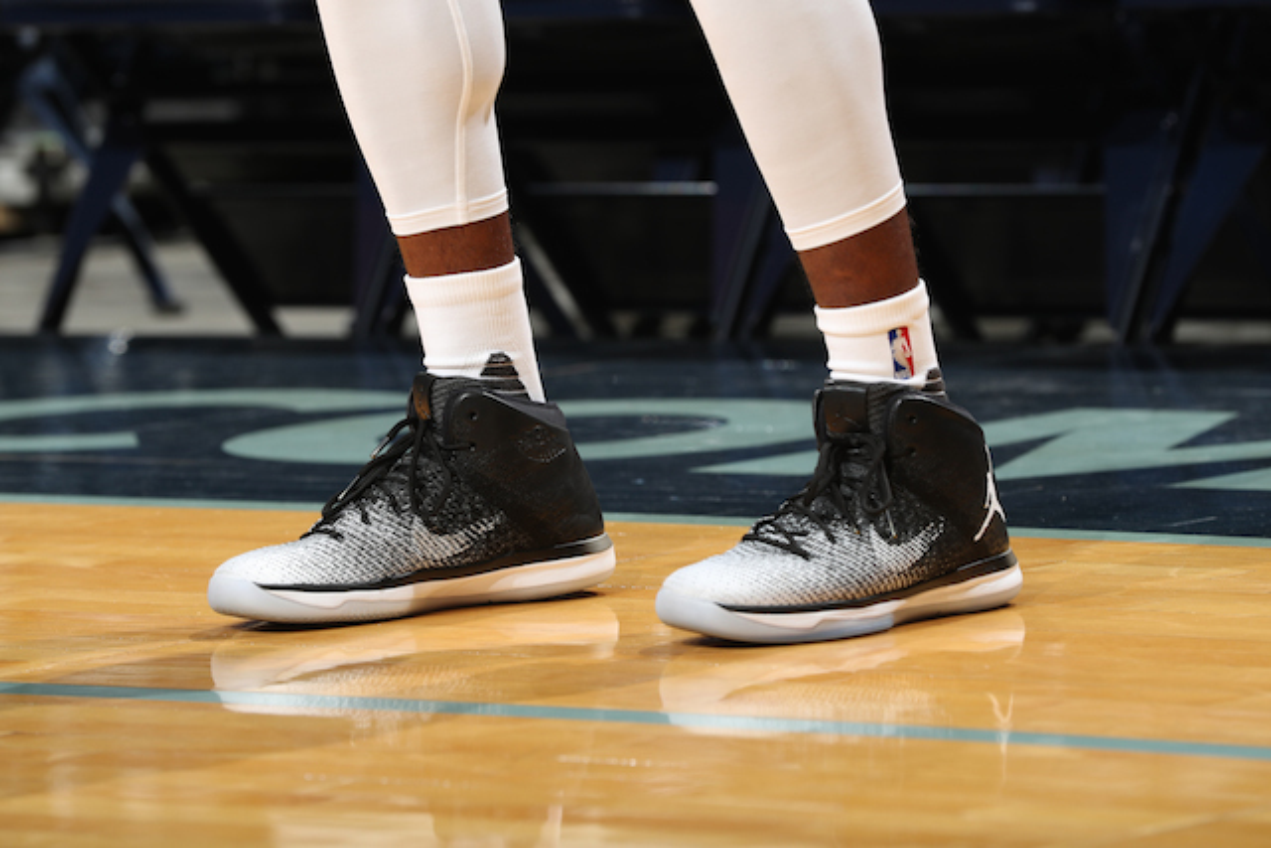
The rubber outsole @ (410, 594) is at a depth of 2.075 meters.
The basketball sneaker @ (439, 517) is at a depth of 2.101 meters.
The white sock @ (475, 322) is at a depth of 2.122 meters.
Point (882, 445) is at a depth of 2.003 meters.
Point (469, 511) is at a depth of 2.114 meters.
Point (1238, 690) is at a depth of 1.785 meters.
